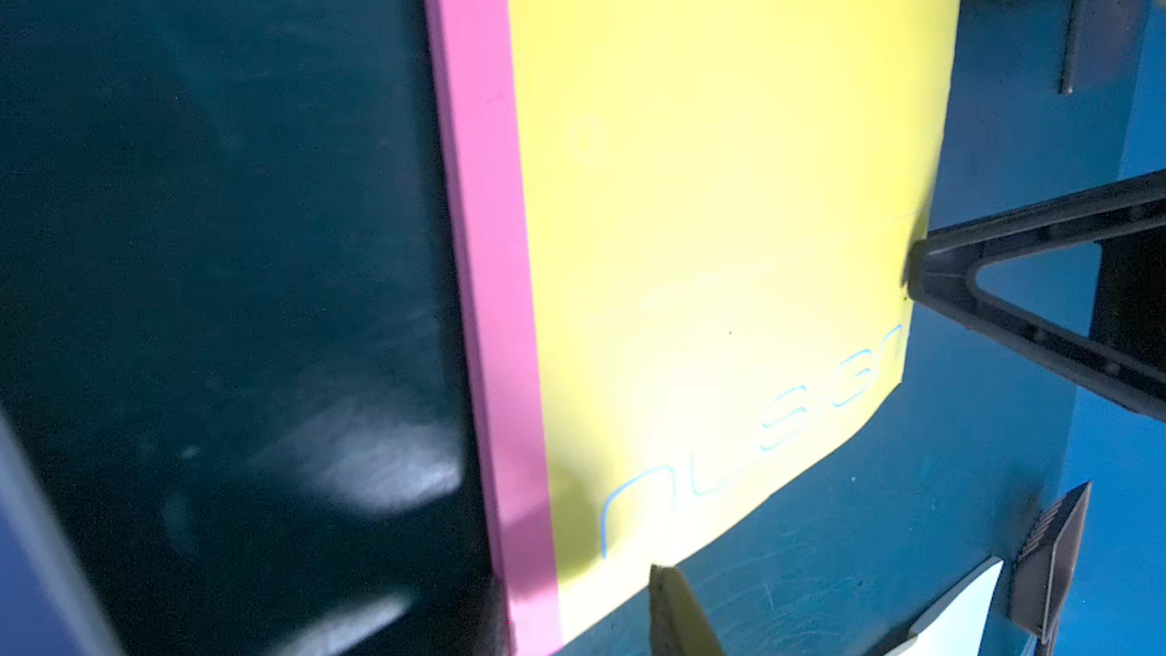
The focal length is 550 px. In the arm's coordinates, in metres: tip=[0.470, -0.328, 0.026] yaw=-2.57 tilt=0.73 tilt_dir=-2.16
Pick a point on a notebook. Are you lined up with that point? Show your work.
Notebook: pixel (724, 70)
Going straight down, the gripper lands at: (566, 551)
Gap right in the picture ≈ 0.032 m
Gap up in the picture ≈ 0.078 m
Picture right, in the arm's axes = (cos(yaw), sin(yaw)) = (cos(-2.57), sin(-2.57)) = (-0.841, -0.541)
Picture up, in the arm's axes = (-sin(yaw), cos(yaw)) = (0.541, -0.841)
Move = gap right * picture right + gap up * picture up = 0.032 * (-0.841, -0.541) + 0.078 * (0.541, -0.841) = (0.015, -0.083) m
New position = tip + move = (0.470, -0.328) + (0.015, -0.083) = (0.485, -0.411) m
Length of the move = sqrt(0.015^2 + (-0.083)^2) = 0.084 m
Lined up (within 0.02 m)? 0.084 >= 0.02, so no
